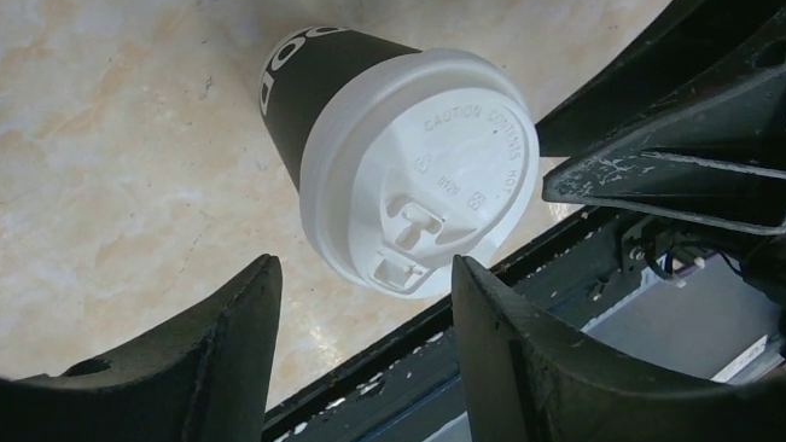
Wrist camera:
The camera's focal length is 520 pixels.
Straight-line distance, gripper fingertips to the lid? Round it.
about 3 cm

